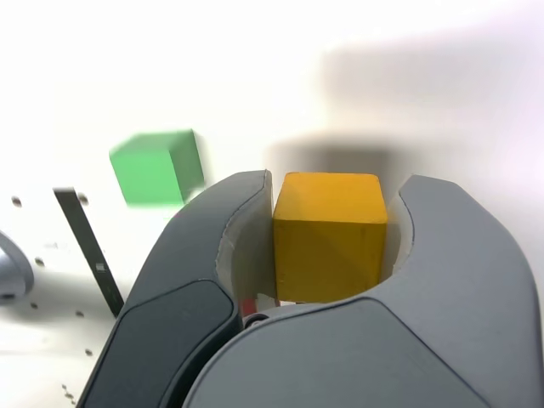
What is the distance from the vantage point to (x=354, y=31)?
0.183 meters

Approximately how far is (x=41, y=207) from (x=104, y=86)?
0.433 ft

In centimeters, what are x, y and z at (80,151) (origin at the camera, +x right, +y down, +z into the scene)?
(-14.1, -3.9, 24.6)

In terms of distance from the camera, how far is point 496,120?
196mm

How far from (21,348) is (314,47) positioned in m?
0.466

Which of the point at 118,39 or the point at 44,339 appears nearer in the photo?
the point at 118,39

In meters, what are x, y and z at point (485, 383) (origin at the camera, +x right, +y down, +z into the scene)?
(0.032, 0.026, 0.048)

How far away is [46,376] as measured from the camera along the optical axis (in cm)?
42.2

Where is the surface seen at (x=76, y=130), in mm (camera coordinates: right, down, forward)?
(-140, -53, 238)

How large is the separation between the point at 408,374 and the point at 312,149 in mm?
182

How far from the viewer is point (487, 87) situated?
7.40 inches

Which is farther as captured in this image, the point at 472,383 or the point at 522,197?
the point at 522,197

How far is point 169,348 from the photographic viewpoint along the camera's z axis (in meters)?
0.063

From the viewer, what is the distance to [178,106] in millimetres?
218

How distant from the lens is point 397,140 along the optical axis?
0.689ft

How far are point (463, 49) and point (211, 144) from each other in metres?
0.161

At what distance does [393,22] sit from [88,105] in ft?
0.656

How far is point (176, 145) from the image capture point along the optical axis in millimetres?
201

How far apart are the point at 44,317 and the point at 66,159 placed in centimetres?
21.0

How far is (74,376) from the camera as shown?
41.3cm

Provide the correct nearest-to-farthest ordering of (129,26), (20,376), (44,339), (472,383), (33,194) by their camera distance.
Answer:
(472,383), (129,26), (33,194), (44,339), (20,376)

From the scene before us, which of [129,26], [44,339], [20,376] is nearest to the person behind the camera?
[129,26]

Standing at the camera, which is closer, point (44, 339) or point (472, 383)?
point (472, 383)
